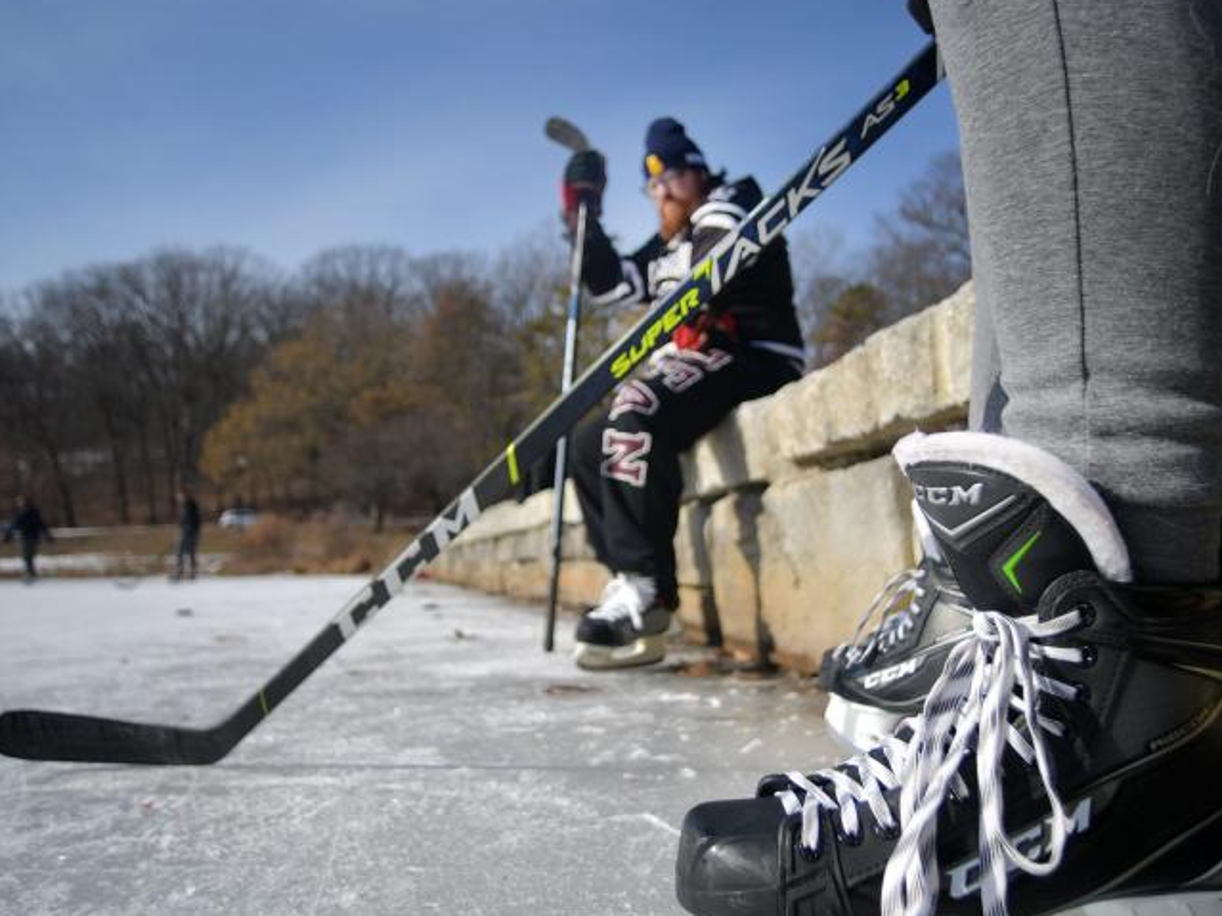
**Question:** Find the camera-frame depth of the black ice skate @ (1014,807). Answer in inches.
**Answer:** It's roughly 18.6 in from the lens.

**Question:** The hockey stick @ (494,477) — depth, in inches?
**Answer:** Approximately 41.8 in.

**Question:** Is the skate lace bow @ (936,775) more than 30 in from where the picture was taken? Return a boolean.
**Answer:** False

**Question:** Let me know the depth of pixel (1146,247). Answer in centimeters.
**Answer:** About 46.8 cm.

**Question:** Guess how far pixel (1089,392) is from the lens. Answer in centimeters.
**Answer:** Roughly 47.8 cm.

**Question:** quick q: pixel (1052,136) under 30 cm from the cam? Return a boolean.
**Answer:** False

